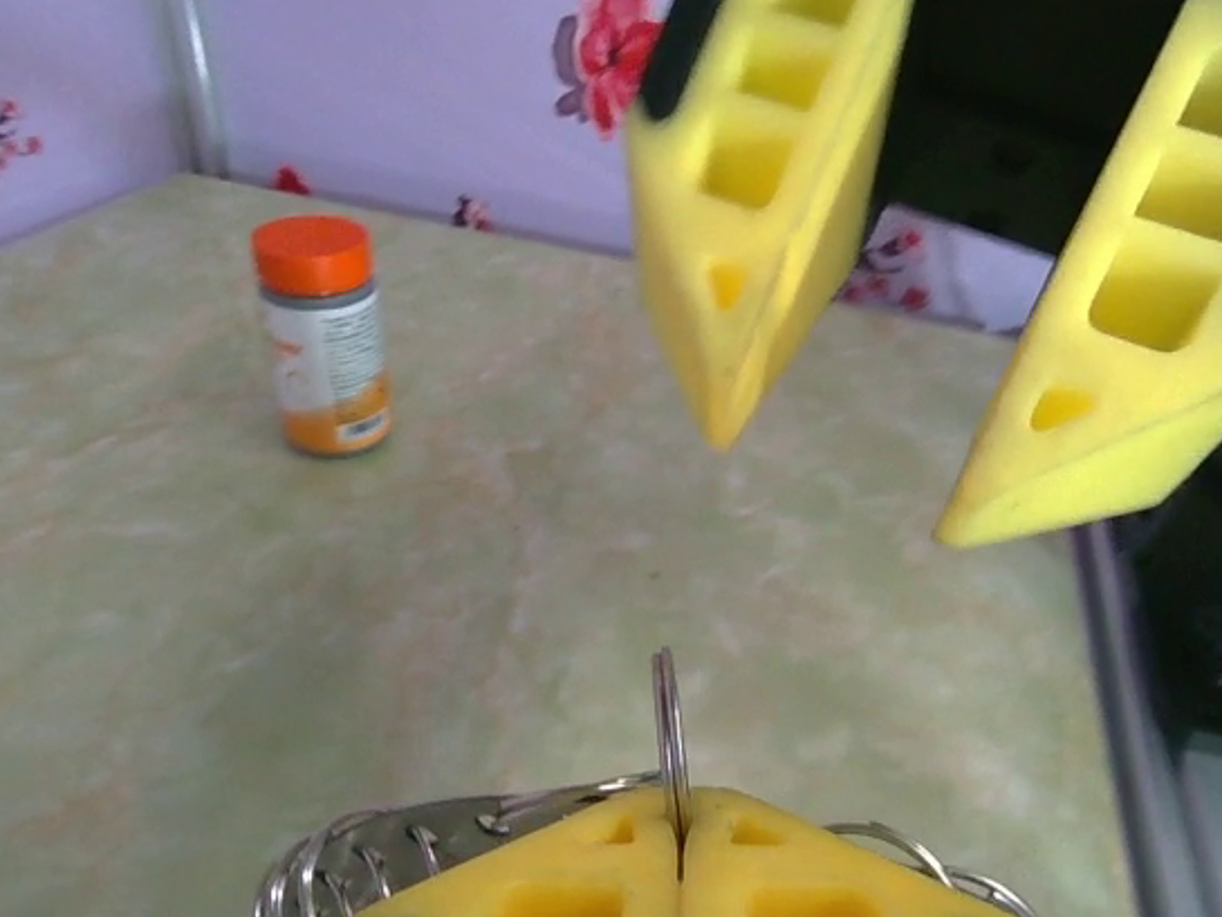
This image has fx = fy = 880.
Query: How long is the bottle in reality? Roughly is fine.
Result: Around 0.11 meters.
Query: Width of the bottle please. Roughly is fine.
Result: Around 0.05 meters.
